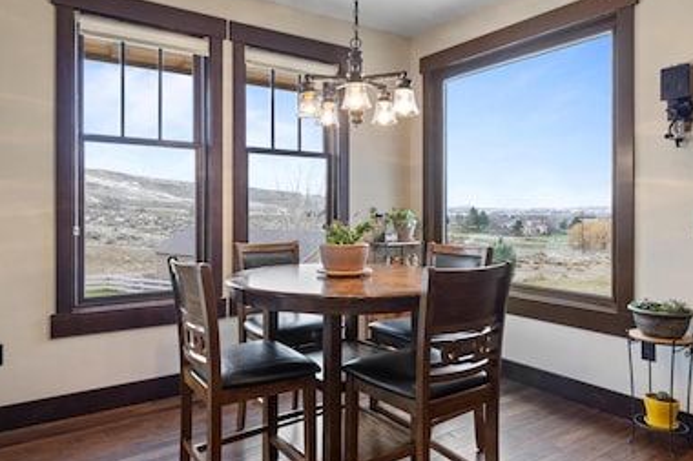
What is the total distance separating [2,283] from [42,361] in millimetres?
498

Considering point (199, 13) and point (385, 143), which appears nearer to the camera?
point (199, 13)

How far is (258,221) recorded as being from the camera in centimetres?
384

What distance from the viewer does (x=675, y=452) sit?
2.68m

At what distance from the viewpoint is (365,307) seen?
1.89m

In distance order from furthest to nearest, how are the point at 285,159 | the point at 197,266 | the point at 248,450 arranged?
the point at 285,159 → the point at 248,450 → the point at 197,266

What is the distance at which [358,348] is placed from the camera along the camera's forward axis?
2590 millimetres

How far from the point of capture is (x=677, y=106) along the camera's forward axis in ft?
9.20

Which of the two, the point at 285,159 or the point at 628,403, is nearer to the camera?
the point at 628,403

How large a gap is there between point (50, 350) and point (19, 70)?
5.22 feet

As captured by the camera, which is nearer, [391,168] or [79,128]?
[79,128]

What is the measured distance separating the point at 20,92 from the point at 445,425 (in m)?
3.03

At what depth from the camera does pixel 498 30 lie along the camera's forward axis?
3.82 metres

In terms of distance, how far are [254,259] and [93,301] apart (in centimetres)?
104

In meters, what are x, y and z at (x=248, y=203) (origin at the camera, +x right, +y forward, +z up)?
(-0.71, 3.74, 0.20)

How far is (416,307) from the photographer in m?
1.99

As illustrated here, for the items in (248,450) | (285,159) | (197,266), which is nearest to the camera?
(197,266)

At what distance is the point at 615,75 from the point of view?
3196 mm

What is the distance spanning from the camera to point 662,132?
295 centimetres

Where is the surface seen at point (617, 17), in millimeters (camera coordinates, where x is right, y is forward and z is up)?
(1625, 3147, 1287)

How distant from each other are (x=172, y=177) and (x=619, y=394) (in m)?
3.09

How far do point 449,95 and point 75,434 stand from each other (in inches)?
142

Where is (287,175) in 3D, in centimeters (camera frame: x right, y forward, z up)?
(-46, 400, 43)
